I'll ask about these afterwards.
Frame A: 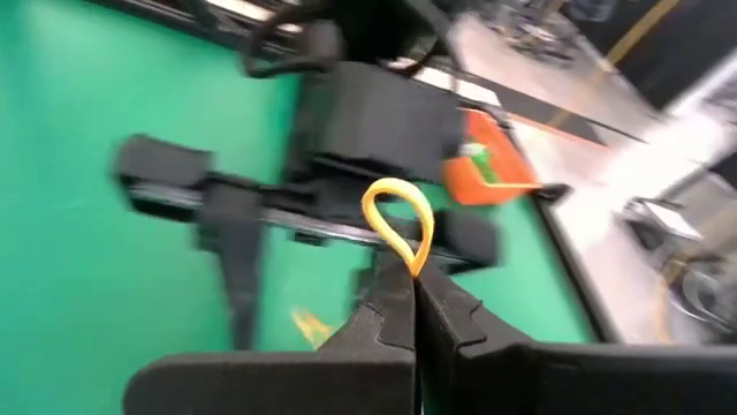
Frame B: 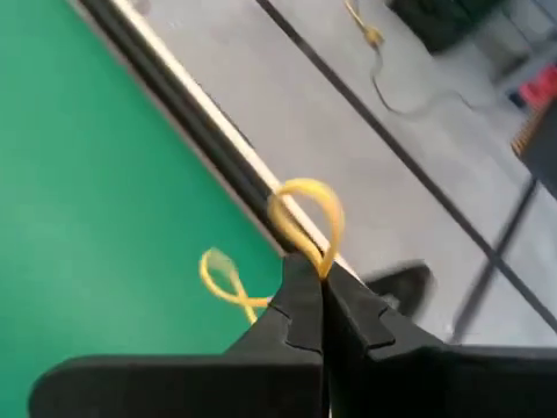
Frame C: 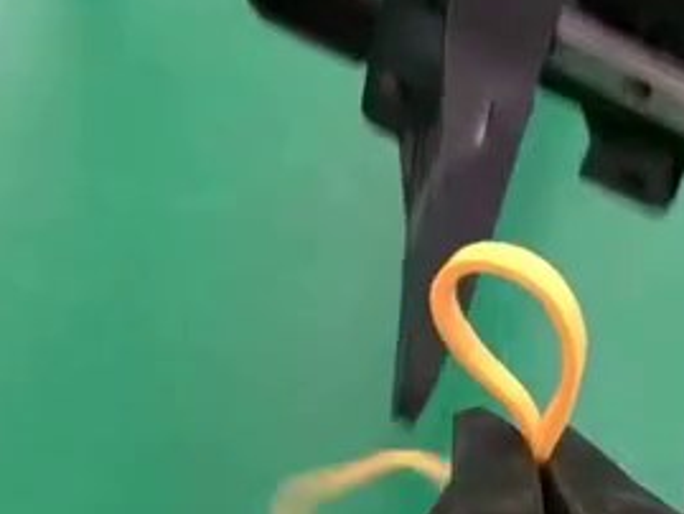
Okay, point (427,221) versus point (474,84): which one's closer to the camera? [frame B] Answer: point (427,221)
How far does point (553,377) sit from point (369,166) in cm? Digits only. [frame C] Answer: 12
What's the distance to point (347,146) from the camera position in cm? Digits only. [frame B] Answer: 165
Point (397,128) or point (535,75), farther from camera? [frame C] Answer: point (397,128)
